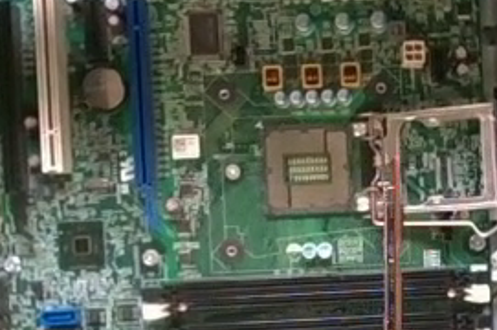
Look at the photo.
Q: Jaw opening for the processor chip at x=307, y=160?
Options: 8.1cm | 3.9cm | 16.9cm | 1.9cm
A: 3.9cm
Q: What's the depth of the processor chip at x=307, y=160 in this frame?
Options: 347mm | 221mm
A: 347mm
